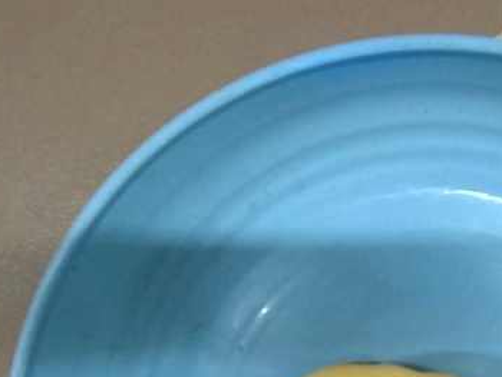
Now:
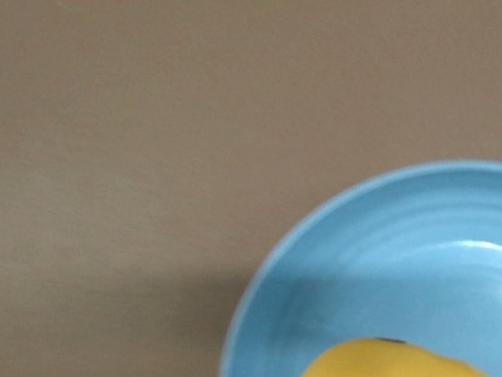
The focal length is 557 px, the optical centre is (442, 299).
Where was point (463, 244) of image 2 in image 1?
[428, 194]
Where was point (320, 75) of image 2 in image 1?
out of view
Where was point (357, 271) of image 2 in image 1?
[254, 241]
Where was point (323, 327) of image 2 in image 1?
[203, 334]
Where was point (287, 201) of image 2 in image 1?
[145, 130]
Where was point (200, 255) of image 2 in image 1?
[12, 220]
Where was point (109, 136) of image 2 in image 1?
out of view
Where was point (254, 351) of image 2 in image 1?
out of view
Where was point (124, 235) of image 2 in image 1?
out of view
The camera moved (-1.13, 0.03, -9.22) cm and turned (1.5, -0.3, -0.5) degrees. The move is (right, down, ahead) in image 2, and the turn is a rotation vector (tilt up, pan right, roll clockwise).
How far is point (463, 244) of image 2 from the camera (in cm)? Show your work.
In image 1: (428, 194)
Lens distortion: small
Without the rotation = (428, 194) rotated by (-1.5, 0.3, 0.5) degrees = (432, 209)
Shift in y = 209 − 244 = -35 px
Pixels from centre = 209 − 299 = -90 px
Depth = (focal length × move down − pixels from centre × move ahead) / shift = (557 × 0.03 − (-90) × (-9.22)) / (-35) = (16.71 − 829.8) / (-35) = -813.09 / (-35) = 23.2 cm
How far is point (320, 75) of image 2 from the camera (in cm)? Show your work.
In image 1: out of view, so can't triangulate
Depth ≈ 23.9 cm
